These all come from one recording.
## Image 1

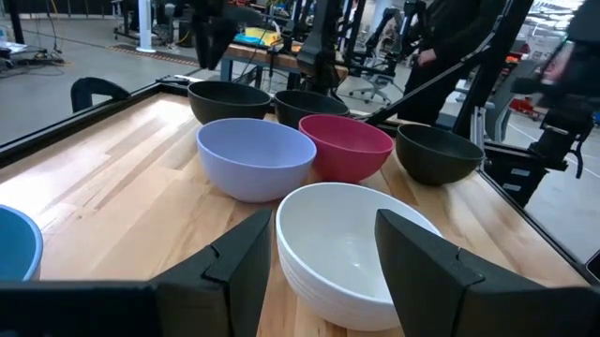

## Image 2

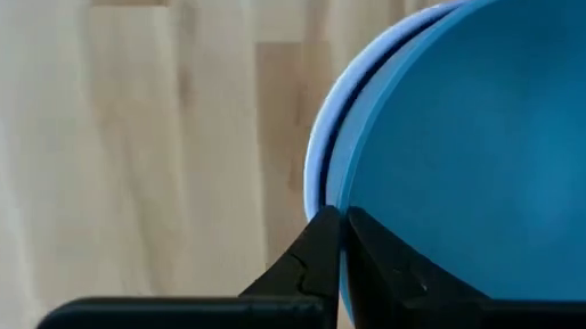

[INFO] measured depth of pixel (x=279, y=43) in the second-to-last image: 1910 millimeters
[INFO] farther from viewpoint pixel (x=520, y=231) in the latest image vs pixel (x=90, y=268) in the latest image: pixel (x=90, y=268) in the latest image
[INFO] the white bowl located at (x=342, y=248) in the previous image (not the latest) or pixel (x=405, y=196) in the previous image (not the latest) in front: the white bowl located at (x=342, y=248) in the previous image (not the latest)
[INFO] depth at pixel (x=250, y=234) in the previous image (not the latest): 82 millimeters
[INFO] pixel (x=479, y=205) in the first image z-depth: 508 millimeters
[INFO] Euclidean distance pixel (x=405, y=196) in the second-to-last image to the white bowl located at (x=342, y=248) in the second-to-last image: 207 millimeters
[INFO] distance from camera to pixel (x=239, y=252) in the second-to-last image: 72 millimeters
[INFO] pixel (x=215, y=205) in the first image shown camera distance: 372 millimeters
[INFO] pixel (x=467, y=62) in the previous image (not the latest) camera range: 660 millimeters
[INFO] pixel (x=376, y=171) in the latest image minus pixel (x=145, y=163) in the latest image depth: -84 millimeters
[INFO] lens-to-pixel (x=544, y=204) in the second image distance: 143 millimeters
